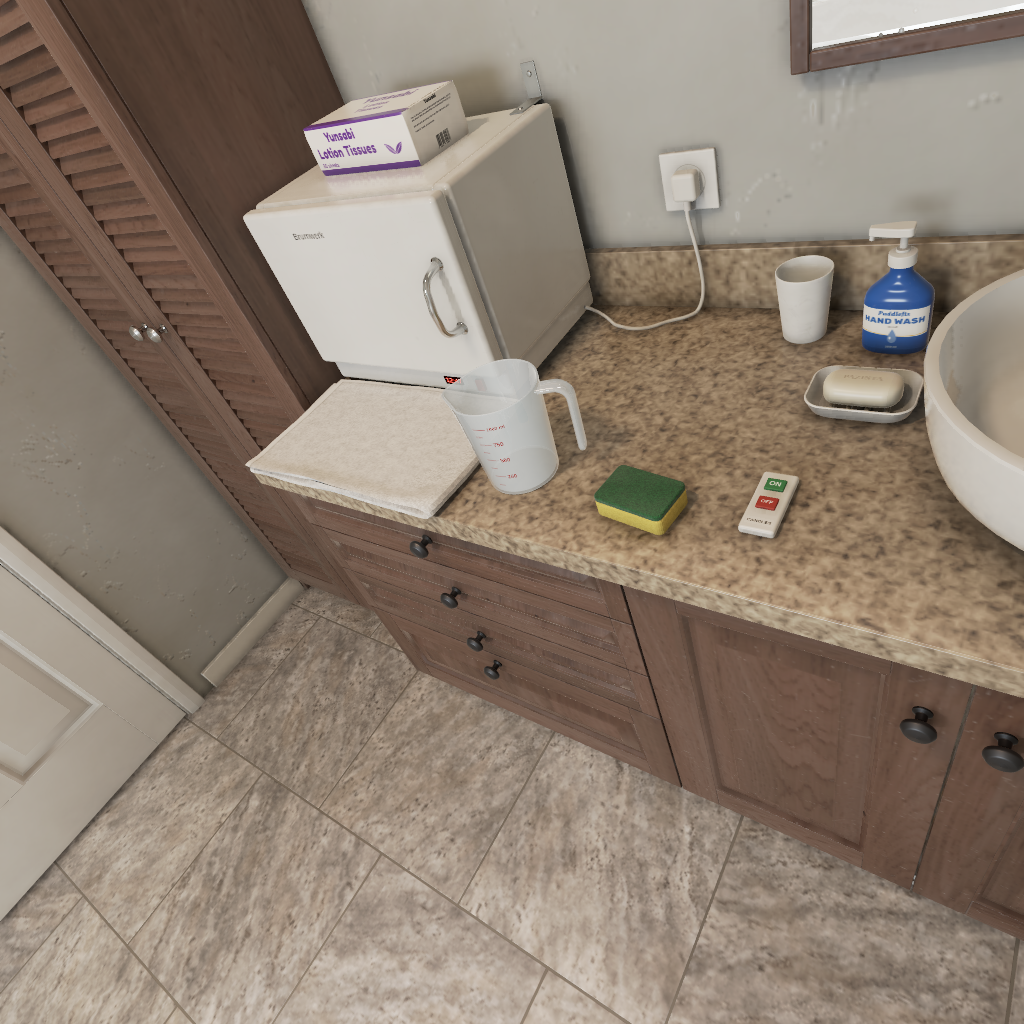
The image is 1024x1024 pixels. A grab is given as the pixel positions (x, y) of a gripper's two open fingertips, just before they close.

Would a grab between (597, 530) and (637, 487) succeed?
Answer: No

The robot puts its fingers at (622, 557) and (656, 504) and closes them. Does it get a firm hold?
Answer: No

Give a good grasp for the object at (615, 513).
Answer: [[625, 528], [693, 498]]

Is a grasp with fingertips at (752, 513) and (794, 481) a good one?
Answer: No

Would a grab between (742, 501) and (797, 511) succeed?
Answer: Yes

